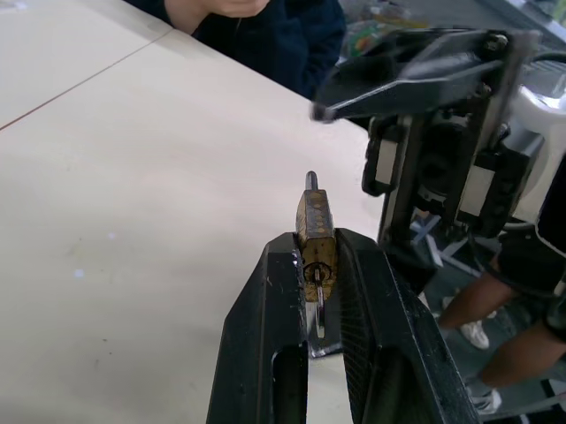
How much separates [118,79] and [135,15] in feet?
0.723

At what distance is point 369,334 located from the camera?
0.201 feet

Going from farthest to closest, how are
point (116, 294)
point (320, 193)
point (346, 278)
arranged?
point (116, 294)
point (320, 193)
point (346, 278)

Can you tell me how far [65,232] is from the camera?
0.200 m

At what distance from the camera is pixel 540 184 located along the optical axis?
0.119 metres

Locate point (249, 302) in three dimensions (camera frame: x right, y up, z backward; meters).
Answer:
(-0.007, -0.018, -0.069)

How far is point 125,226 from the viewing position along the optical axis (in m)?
0.225

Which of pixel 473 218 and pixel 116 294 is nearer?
pixel 473 218

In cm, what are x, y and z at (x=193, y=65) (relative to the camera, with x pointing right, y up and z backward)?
(-12.5, 20.6, -47.8)

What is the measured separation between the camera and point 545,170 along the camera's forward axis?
4.60 inches

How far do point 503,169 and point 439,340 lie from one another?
0.080 m

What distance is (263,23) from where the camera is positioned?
58.3 centimetres

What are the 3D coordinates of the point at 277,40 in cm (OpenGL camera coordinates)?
(-1.1, 30.1, -59.7)

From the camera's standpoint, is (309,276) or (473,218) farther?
(473,218)

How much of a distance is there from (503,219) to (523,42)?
0.189 ft

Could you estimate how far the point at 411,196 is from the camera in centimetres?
14.1

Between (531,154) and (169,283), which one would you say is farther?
(169,283)

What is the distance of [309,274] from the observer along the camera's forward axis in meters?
0.095

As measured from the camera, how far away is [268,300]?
6.6 centimetres

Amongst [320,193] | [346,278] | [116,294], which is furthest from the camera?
[116,294]

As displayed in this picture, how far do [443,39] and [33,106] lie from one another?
0.294 m

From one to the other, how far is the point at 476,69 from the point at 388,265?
6.3cm
